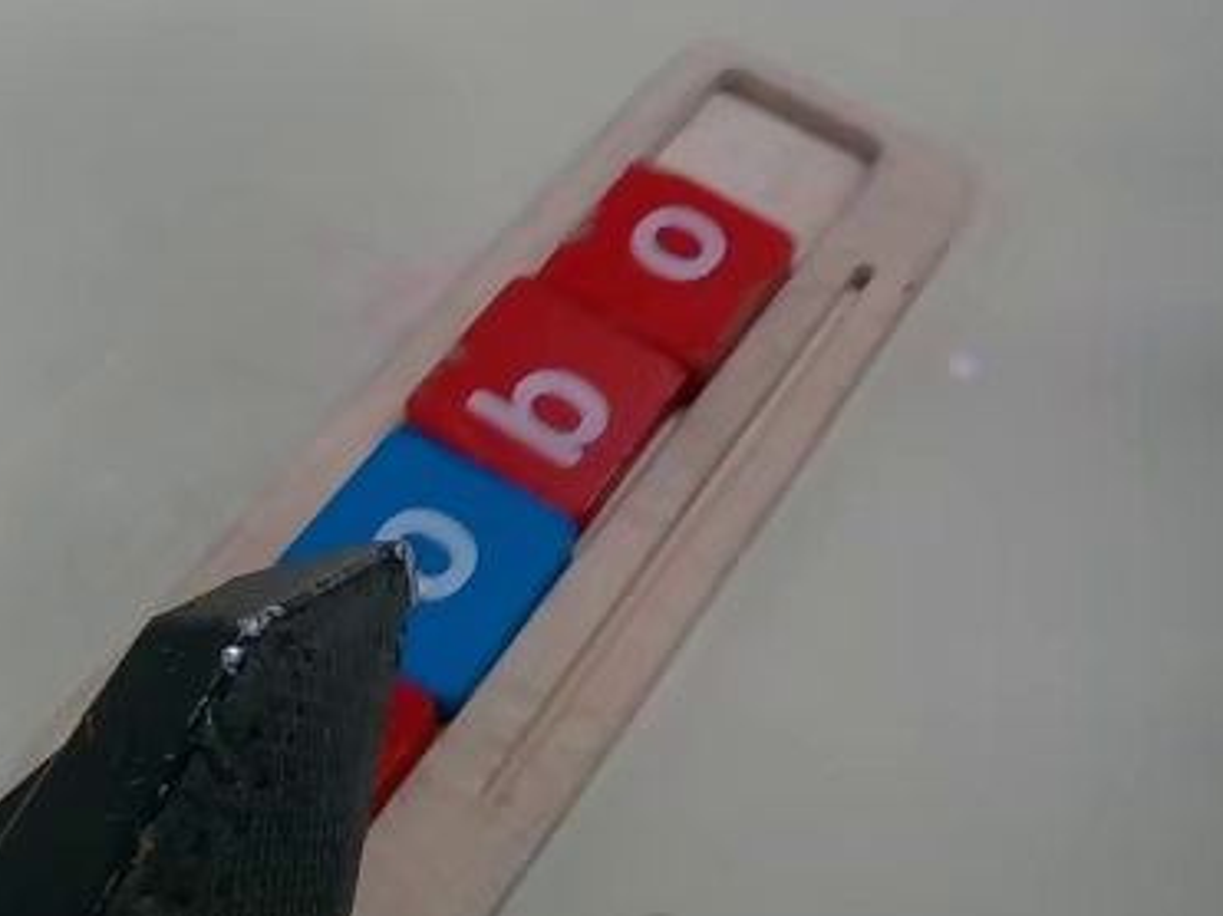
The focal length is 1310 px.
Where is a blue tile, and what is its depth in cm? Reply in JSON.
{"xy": [492, 542], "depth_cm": 17.5}
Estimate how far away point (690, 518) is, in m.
0.19
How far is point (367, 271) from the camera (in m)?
0.20
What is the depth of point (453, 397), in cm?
18.4
